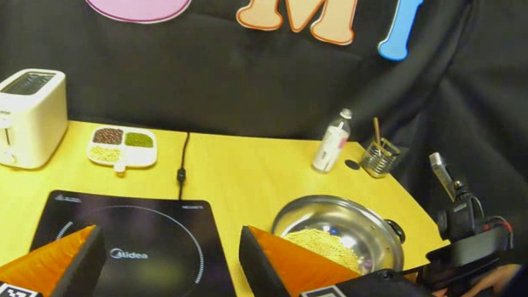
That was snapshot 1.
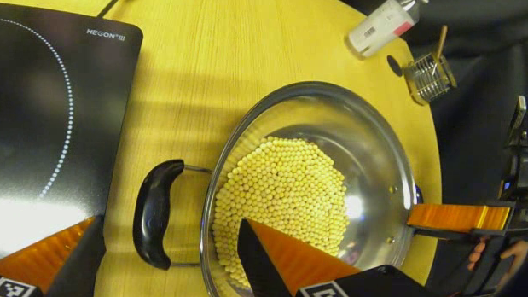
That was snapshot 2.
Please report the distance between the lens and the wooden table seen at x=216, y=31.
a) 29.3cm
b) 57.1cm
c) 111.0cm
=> a)
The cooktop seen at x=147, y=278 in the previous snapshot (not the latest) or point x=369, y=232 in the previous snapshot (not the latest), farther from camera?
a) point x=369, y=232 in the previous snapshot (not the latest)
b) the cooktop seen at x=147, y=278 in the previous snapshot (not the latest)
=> a)
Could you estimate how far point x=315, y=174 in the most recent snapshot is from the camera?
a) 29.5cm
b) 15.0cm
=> a)
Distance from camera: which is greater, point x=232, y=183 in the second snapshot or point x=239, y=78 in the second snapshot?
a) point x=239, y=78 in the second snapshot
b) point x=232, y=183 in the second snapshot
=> a)
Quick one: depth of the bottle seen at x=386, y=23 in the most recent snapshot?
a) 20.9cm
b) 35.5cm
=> b)
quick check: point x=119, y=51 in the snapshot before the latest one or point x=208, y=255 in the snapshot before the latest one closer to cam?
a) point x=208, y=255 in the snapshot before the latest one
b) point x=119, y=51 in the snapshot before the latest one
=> a)
